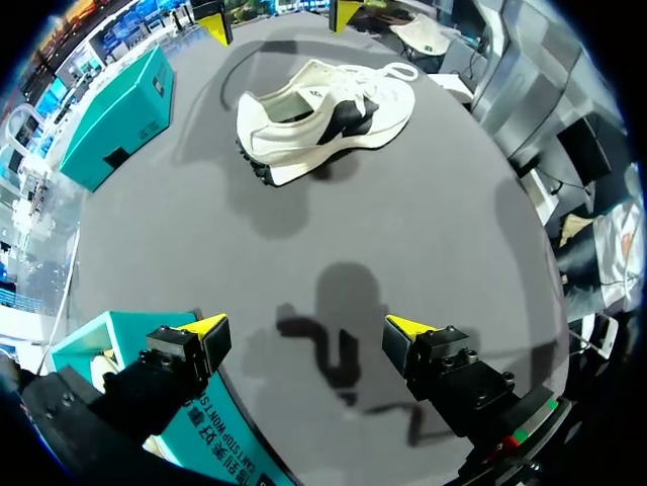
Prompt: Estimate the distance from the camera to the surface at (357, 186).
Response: 275 millimeters

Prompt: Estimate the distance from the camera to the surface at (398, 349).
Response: 86 millimeters

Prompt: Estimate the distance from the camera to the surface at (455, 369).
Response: 55 millimeters

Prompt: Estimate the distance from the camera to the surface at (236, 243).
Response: 261 millimeters

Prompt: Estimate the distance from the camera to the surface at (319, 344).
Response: 226 millimeters

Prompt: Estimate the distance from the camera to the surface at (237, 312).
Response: 238 millimeters

